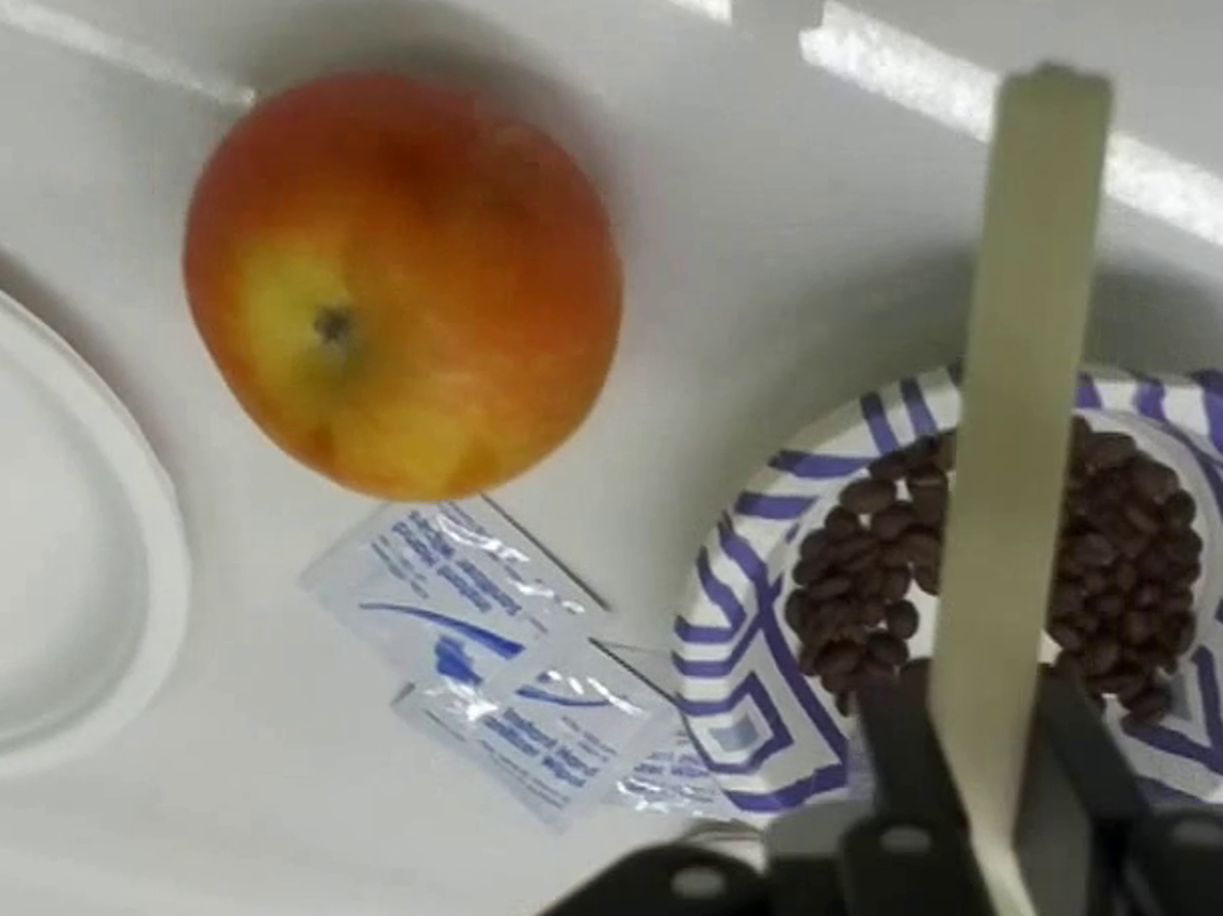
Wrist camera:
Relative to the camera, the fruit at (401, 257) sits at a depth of 23.7 centimetres.
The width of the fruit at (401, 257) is 7.6 centimetres.
